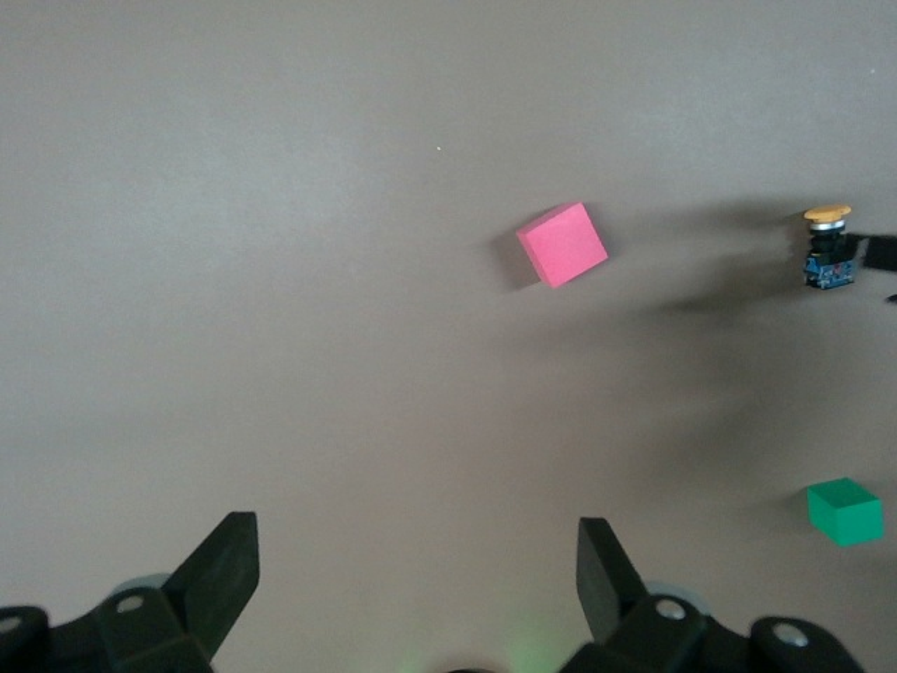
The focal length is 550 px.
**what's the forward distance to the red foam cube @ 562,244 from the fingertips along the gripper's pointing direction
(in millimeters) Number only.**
355

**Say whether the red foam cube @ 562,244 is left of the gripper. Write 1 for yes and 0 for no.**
0

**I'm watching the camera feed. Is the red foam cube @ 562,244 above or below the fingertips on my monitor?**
above

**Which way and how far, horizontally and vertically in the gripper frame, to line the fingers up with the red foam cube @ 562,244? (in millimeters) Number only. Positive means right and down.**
(112, -123)

